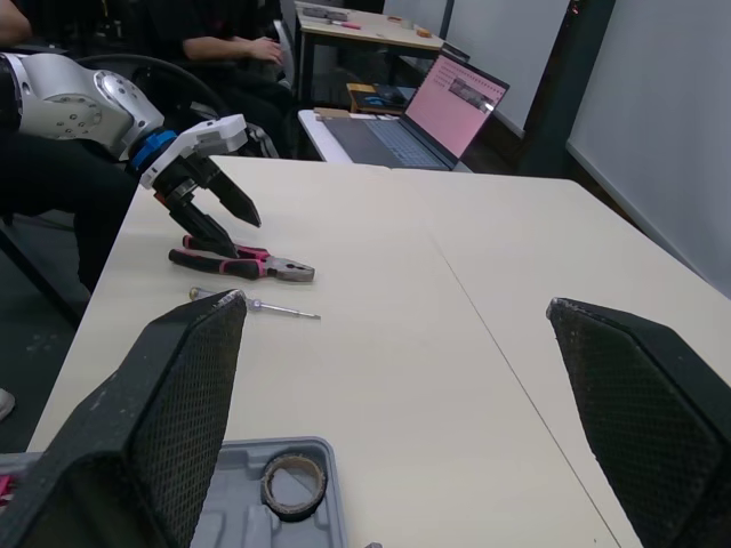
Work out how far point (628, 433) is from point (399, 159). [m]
Around 1.086 metres, point to point.
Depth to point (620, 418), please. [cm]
About 7.6 centimetres.
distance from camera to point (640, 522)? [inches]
2.8 inches or so.
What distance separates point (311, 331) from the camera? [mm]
It's about 456 millimetres away.
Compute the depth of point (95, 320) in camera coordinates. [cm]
It's roughly 41.3 centimetres from the lens.
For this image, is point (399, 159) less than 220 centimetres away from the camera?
Yes
